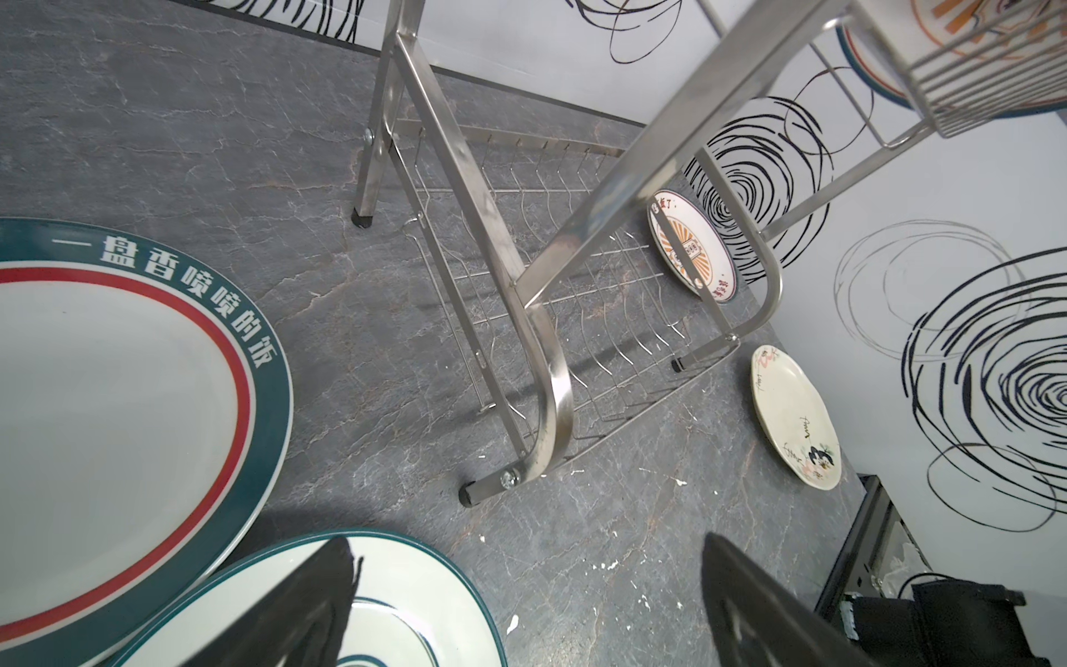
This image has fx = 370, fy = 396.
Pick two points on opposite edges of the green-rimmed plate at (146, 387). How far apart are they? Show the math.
Actual span: about 18.2 cm
Opposite edges: (146, 238), (146, 622)
Apparent span = 622 - 238 = 384 px
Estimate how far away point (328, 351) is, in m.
0.260
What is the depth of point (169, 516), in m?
0.185
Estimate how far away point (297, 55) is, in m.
0.351
